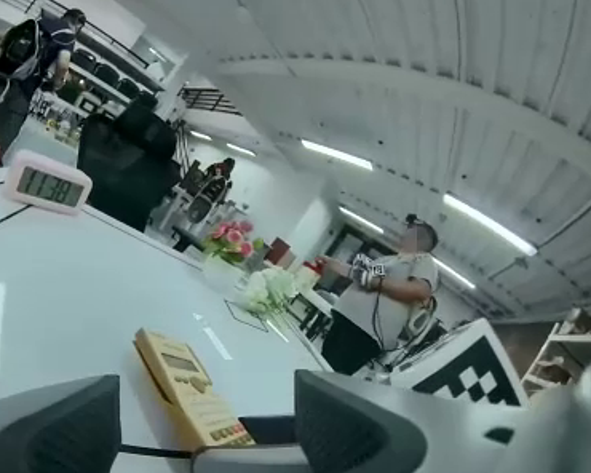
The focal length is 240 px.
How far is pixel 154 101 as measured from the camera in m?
2.644

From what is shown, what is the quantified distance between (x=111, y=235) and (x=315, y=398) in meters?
0.440

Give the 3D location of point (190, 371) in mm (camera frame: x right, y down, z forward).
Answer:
(-84, 118, 175)

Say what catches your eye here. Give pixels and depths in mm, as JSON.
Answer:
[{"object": "calculator", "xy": [184, 390], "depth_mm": 149}]

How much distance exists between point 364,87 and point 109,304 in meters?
3.125

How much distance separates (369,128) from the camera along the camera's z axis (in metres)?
3.310

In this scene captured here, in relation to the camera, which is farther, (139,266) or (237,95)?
(237,95)

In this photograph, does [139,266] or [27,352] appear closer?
[27,352]

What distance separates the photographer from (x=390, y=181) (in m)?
4.256

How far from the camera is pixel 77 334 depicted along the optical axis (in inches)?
5.43

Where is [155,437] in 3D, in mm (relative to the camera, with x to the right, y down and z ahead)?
(-89, 146, 118)

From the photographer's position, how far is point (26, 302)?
0.114 metres

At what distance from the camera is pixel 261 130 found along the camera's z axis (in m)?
4.441

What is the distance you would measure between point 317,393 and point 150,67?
15.669ft

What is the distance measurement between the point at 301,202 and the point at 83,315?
502.6 cm

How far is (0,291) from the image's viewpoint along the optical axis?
3.85 inches

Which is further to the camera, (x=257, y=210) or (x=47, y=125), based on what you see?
(x=257, y=210)

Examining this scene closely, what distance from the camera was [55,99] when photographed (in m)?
1.576
